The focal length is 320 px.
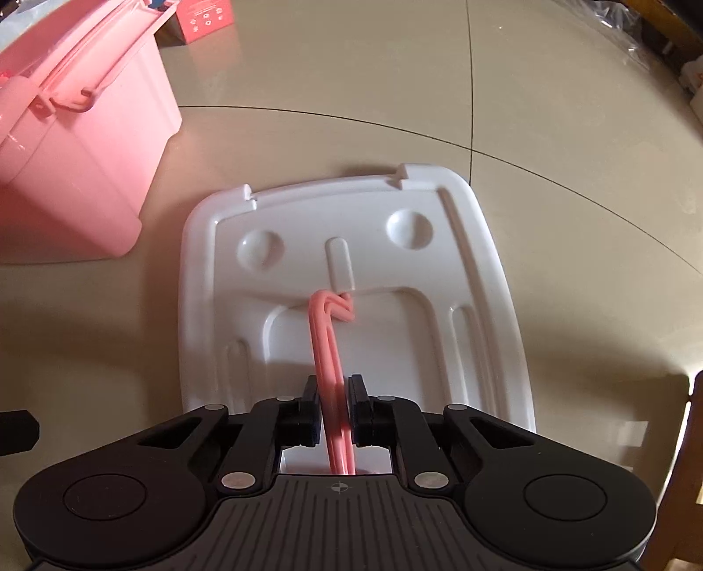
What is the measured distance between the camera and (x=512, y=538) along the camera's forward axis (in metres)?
0.037

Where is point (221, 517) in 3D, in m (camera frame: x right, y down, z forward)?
(-0.020, 0.036, 0.046)

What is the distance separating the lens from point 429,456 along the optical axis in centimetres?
6.5

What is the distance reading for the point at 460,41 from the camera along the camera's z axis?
0.265 m

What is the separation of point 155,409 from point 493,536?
214 mm

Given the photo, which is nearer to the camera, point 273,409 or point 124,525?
point 124,525

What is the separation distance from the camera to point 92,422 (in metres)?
0.184

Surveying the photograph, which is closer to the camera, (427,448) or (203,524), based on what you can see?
(203,524)

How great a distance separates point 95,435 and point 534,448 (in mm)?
263

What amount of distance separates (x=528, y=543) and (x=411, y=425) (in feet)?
0.155

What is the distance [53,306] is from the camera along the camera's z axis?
0.669 feet

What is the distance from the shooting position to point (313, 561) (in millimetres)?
38

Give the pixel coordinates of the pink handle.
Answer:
(327,338)

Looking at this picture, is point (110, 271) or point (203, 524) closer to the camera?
point (203, 524)

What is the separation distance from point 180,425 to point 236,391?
0.278 ft

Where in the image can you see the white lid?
(474, 263)

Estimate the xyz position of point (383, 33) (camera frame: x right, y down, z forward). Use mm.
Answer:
(54, -308, 268)

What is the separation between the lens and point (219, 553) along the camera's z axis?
0.037 meters

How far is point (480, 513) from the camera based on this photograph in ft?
0.148
